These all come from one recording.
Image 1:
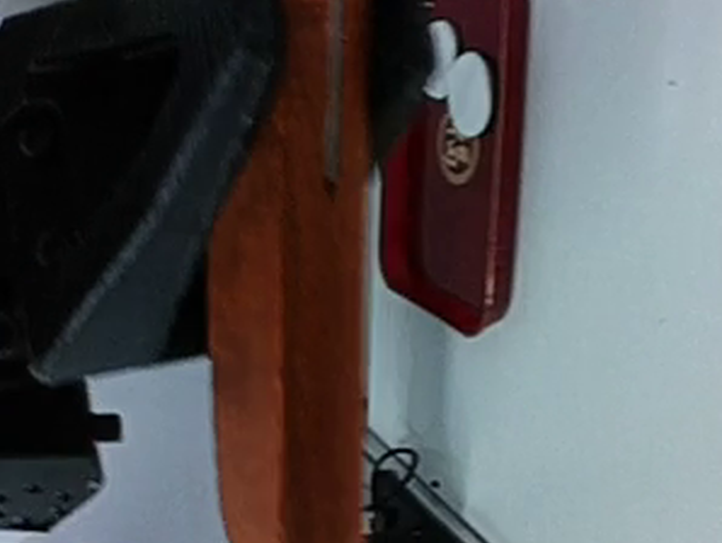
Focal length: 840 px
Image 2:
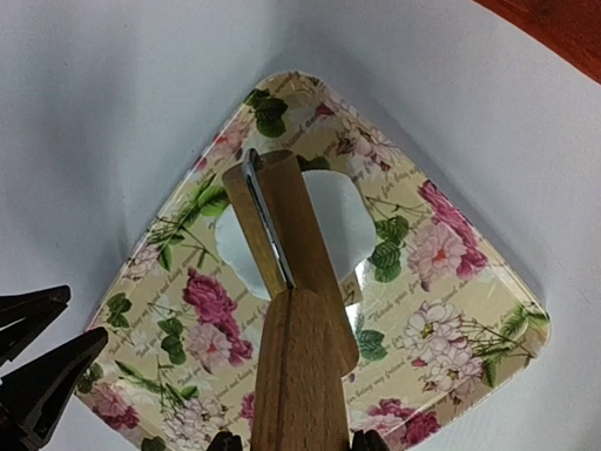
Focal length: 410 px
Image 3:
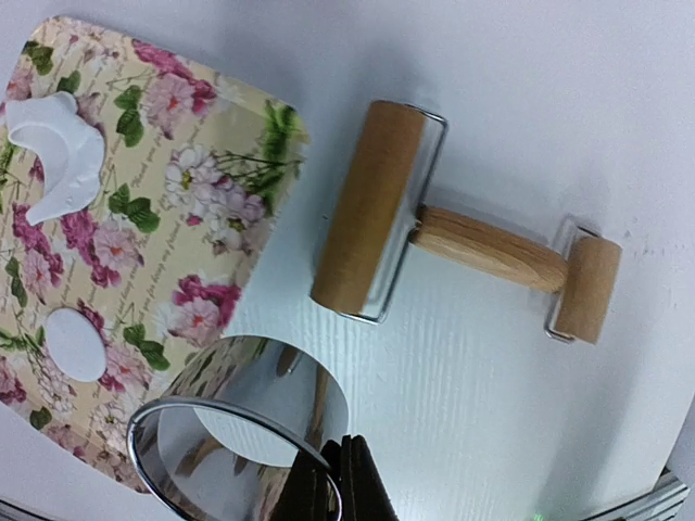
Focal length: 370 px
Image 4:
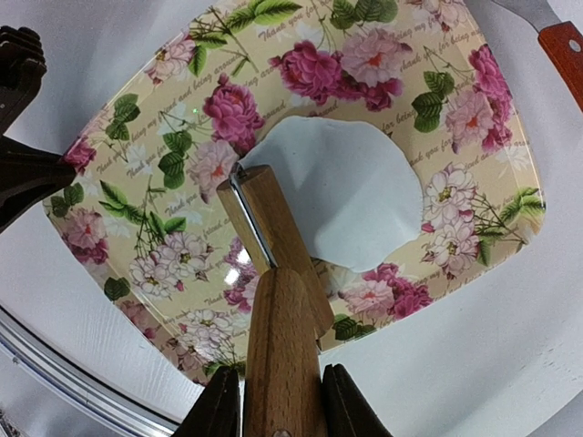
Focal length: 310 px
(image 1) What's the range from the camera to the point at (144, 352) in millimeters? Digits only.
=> 136
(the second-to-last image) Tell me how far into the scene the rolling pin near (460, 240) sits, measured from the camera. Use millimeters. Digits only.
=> 181
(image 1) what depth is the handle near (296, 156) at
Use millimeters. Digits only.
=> 102
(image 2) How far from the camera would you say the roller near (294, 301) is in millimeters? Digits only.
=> 133
